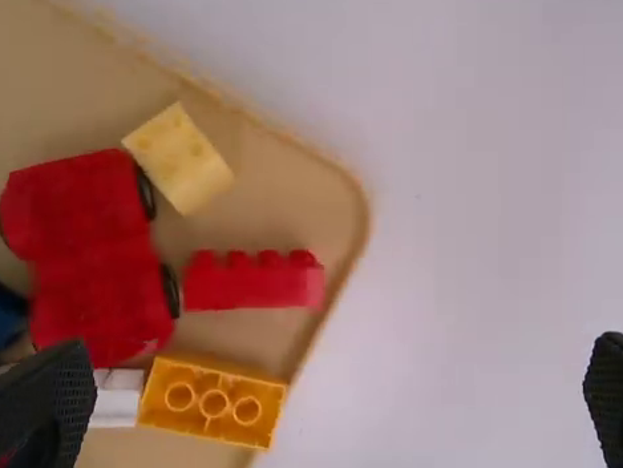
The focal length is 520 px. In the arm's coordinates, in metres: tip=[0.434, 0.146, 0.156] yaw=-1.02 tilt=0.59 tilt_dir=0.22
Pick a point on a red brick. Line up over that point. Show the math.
Red brick: pixel (255, 282)
Spot straight below the gripper: (273, 282)
Offset right in the picture ≈ -0.008 m
Offset up in the picture ≈ 0.000 m
Picture right, in the arm's axes = (cos(yaw), sin(yaw)) = (cos(-1.02), sin(-1.02)) = (0.523, -0.852)
Picture up, in the arm's axes = (-sin(yaw), cos(yaw)) = (0.852, 0.523)
Move = offset right × picture right + offset up × picture up = -0.008 × (0.523, -0.852) + 0.000 × (0.852, 0.523) = (-0.004, 0.007) m
Goal = tip + move = (0.434, 0.146) + (-0.004, 0.007) = (0.430, 0.153) m
Distance to move = √((-0.004)² + 0.007²) = 0.008 m
Lined up already (within 0.02 m)? 0.008 < 0.02, so yes
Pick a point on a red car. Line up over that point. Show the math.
Red car: pixel (89, 254)
Spot straight below the gripper: (273, 282)
Offset right in the picture ≈ -0.080 m
Offset up in the picture ≈ 0.014 m
Picture right, in the arm's axes = (cos(yaw), sin(yaw)) = (cos(-1.02), sin(-1.02)) = (0.523, -0.852)
Picture up, in the arm's axes = (-sin(yaw), cos(yaw)) = (0.852, 0.523)
Move = offset right × picture right + offset up × picture up = -0.080 × (0.523, -0.852) + 0.014 × (0.852, 0.523) = (-0.030, 0.075) m
Goal = tip + move = (0.434, 0.146) + (-0.030, 0.075) = (0.404, 0.221) m
Distance to move = √((-0.030)² + 0.075²) = 0.081 m
Lined up already (within 0.02 m)? 0.081 ≥ 0.02, so no
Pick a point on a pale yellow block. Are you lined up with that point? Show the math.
Pale yellow block: pixel (178, 157)
Spot straight below the gripper: (273, 282)
Offset right in the picture ≈ -0.045 m
Offset up in the picture ≈ 0.059 m
Picture right, in the arm's axes = (cos(yaw), sin(yaw)) = (cos(-1.02), sin(-1.02)) = (0.523, -0.852)
Picture up, in the arm's axes = (-sin(yaw), cos(yaw)) = (0.852, 0.523)
Move = offset right × picture right + offset up × picture up = -0.045 × (0.523, -0.852) + 0.059 × (0.852, 0.523) = (0.027, 0.069) m
Goal = tip + move = (0.434, 0.146) + (0.027, 0.069) = (0.461, 0.215) m
Distance to move = √(0.027² + 0.069²) = 0.074 m
Lined up (within 0.02 m)? 0.074 ≥ 0.02, so no
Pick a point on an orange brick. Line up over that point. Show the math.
Orange brick: pixel (213, 402)
Spot straight below the gripper: (273, 282)
Offset right in the picture ≈ -0.026 m
Offset up in the picture ≈ -0.056 m
Picture right, in the arm's axes = (cos(yaw), sin(yaw)) = (cos(-1.02), sin(-1.02)) = (0.523, -0.852)
Picture up, in the arm's axes = (-sin(yaw), cos(yaw)) = (0.852, 0.523)
Move = offset right × picture right + offset up × picture up = -0.026 × (0.523, -0.852) + (-0.056) × (0.852, 0.523) = (-0.061, -0.007) m
Goal = tip + move = (0.434, 0.146) + (-0.061, -0.007) = (0.373, 0.139) m
Distance to move = √((-0.061)² + (-0.007)²) = 0.061 m
Lined up already (within 0.02 m)? 0.061 ≥ 0.02, so no
